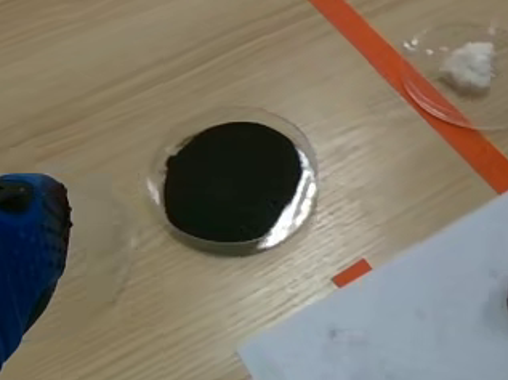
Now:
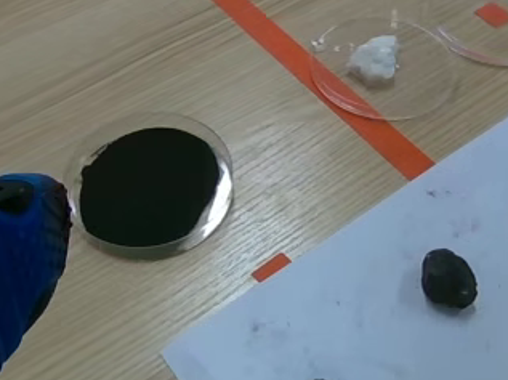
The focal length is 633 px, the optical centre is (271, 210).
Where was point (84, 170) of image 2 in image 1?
[169, 161]
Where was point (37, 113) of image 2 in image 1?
[125, 99]
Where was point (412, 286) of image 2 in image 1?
[497, 305]
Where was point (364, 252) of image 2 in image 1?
[448, 265]
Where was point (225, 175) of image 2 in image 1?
[308, 175]
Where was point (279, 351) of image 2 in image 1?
[356, 360]
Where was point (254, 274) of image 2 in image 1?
[334, 279]
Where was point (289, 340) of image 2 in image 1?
[366, 350]
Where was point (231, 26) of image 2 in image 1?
[322, 22]
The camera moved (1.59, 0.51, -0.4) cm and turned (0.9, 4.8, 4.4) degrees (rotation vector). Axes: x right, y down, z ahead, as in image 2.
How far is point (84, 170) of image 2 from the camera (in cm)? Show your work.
Match in image 1: (169, 161)
Lens distortion: small
With the camera's turn undone = (169, 161) rotated by (-0.9, -4.8, -4.4) degrees = (111, 180)
Disparity in x = 111 − 84 = 27 px
Pixels from centre = 111 − 271 = -160 px
Depth = (focal length × move right − pixels from centre × move ahead) / disparity = (633 × 1.59 − (-160) × (-0.4)) / 27 = (1006.47 − 64) / 27 = 942.47 / 27 = 34.9 cm
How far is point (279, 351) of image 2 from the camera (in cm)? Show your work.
Match in image 1: (356, 360)
Lens distortion: small
With the camera's turn undone = (356, 360) rotated by (-0.9, -4.8, -4.4) degrees = (314, 364)
Disparity in x = 314 − 279 = 35 px
Pixels from centre = 314 − 271 = 43 px
Depth = (focal length × move right − pixels from centre × move ahead) / disparity = (633 × 1.59 − 43 × (-0.4)) / 35 = (1006.47 − (-17.2)) / 35 = 1023.67 / 35 = 29.2 cm
